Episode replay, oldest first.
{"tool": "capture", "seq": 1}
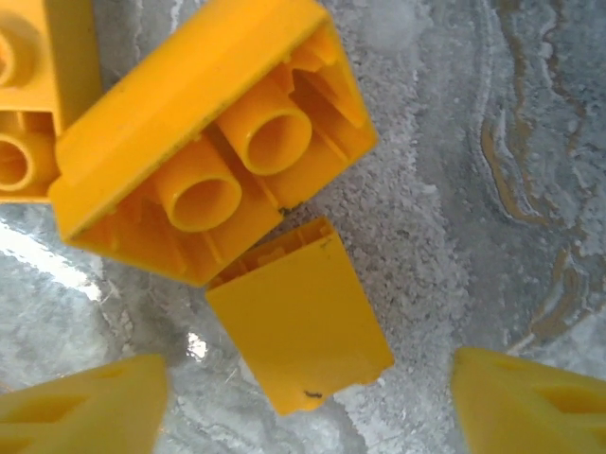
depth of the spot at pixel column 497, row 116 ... 0.09 m
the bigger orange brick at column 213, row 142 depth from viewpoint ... 0.07 m
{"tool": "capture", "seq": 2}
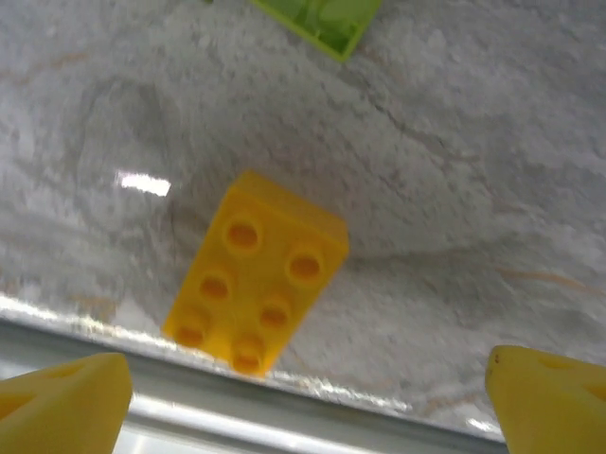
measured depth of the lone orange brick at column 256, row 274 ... 0.09 m
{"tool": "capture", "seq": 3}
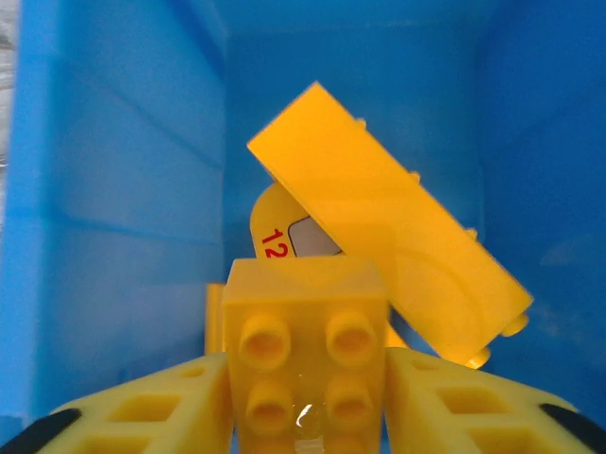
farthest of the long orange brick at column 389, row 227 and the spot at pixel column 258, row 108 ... the spot at pixel column 258, row 108
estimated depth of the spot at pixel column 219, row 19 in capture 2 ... 0.09 m
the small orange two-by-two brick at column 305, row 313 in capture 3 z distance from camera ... 0.07 m
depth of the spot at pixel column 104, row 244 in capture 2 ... 0.11 m
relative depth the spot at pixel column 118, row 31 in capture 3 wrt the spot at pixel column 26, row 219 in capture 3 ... 0.03 m
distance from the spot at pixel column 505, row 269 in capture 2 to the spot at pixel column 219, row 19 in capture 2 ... 0.10 m
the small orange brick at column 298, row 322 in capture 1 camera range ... 0.08 m
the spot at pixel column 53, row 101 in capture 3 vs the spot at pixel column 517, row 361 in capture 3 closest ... the spot at pixel column 53, row 101 in capture 3
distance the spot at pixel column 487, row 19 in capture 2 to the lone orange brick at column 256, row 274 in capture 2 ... 0.08 m
